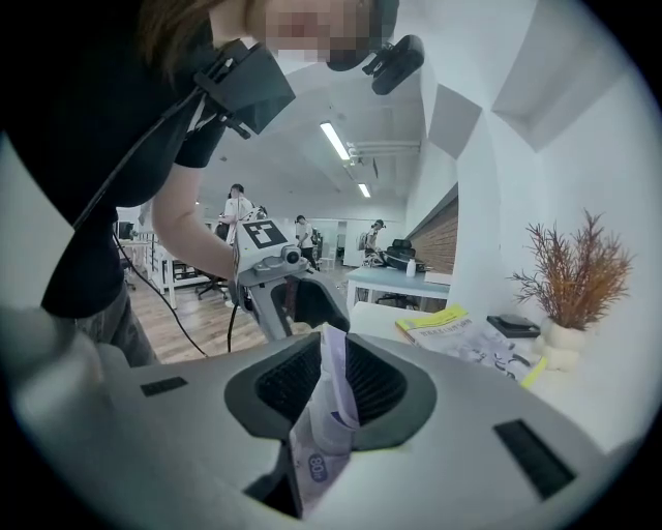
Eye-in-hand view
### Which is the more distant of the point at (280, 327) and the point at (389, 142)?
the point at (389, 142)

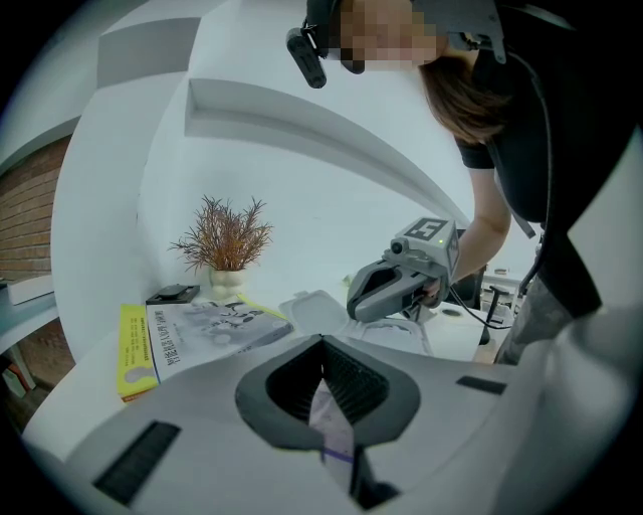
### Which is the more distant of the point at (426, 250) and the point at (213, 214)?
the point at (213, 214)

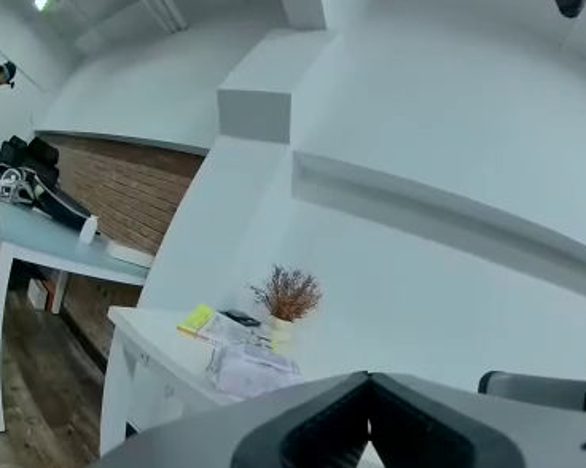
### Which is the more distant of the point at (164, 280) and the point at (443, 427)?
the point at (164, 280)

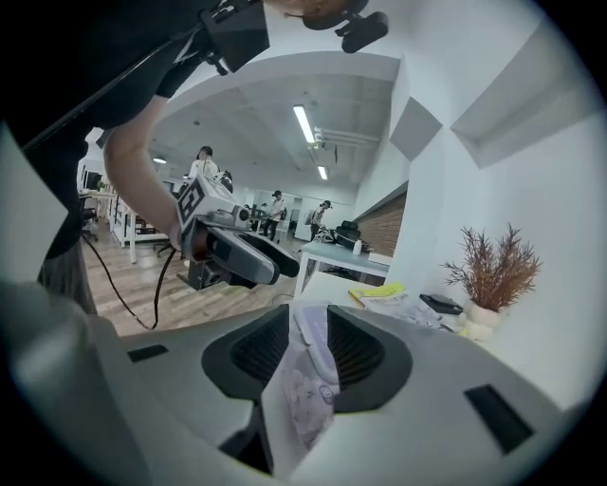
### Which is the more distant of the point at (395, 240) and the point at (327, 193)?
the point at (327, 193)

